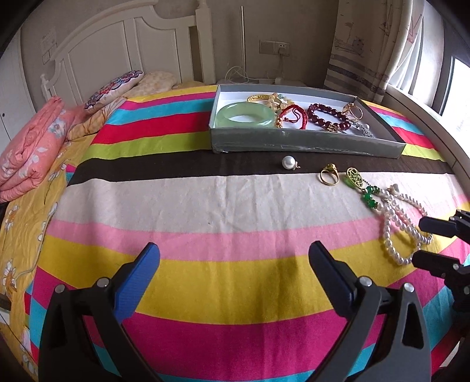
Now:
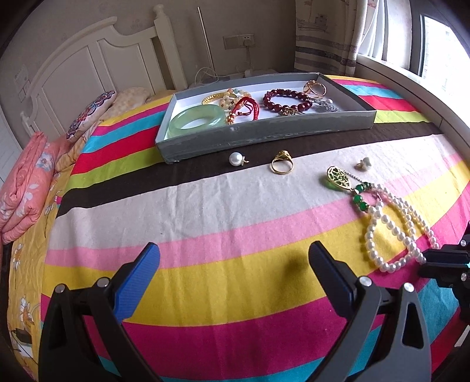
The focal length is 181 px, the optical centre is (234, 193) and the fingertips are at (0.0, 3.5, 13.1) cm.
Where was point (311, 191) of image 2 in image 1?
[353, 205]
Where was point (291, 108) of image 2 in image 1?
[333, 125]
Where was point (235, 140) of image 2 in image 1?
[286, 144]
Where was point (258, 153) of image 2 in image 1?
[306, 161]
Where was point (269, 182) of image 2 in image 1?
[318, 191]
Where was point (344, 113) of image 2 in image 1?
[380, 141]
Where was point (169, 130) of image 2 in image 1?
[217, 119]
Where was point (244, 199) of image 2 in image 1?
[296, 202]
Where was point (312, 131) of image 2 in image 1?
[353, 151]
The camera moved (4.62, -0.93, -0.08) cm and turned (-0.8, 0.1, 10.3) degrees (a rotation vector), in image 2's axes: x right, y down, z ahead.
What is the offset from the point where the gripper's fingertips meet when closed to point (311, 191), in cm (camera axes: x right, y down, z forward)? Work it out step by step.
In image 1: (353, 205)
Lens distortion: too large to triangulate
Depth ~ 14.7 cm
Right of the camera ~ 6.7 cm
Down from the camera ~ -0.2 cm
Offset = (right, down, depth) - fingertips = (6.7, -0.2, 14.7) - (0.0, 3.5, 13.1) = (6.7, -3.7, 1.6) cm
Would the fingertips close on that exact spot? no
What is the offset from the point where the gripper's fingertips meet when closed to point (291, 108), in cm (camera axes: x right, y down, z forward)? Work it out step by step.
In image 1: (333, 125)
Lens distortion: too large to triangulate
Depth ~ 21.6 cm
Right of the camera ~ 7.7 cm
Down from the camera ~ -11.5 cm
Offset = (right, down, depth) - fingertips = (7.7, -11.5, 21.6) - (0.0, 3.5, 13.1) = (7.7, -15.0, 8.5) cm
Would the fingertips close on that exact spot? no
